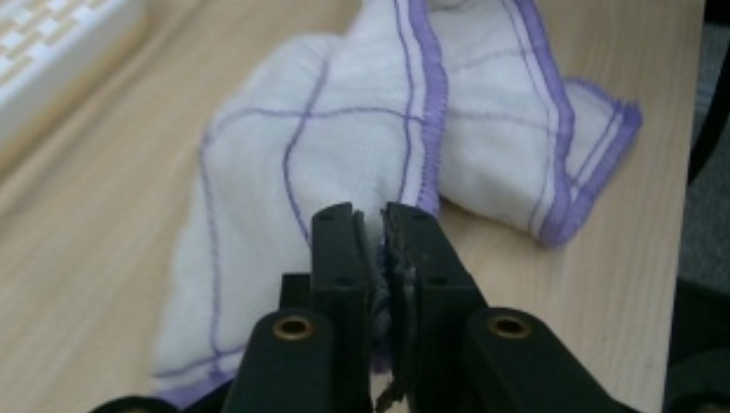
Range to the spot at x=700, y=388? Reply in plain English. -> The camera sees the spot at x=700, y=388 at a depth of 29.1 cm.
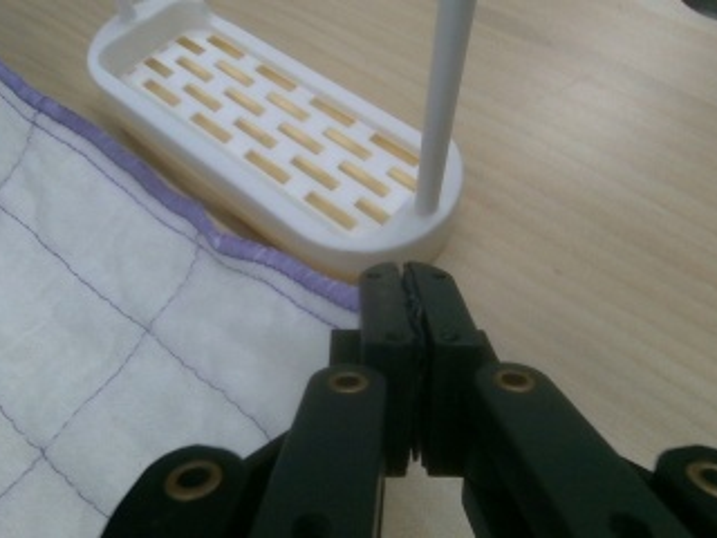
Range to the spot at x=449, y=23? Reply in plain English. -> The camera sees the spot at x=449, y=23 at a depth of 9.8 cm.
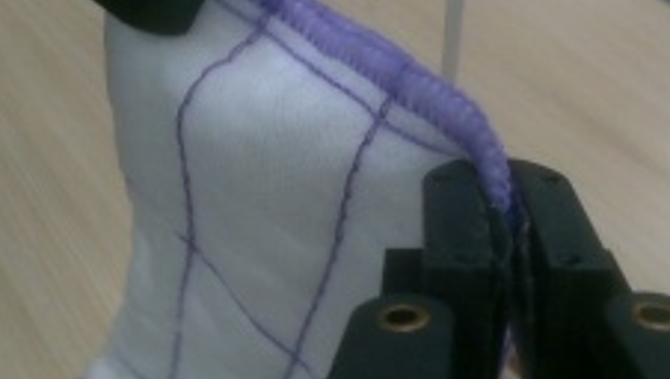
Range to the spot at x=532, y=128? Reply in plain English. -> The camera sees the spot at x=532, y=128 at a depth of 39.3 cm.
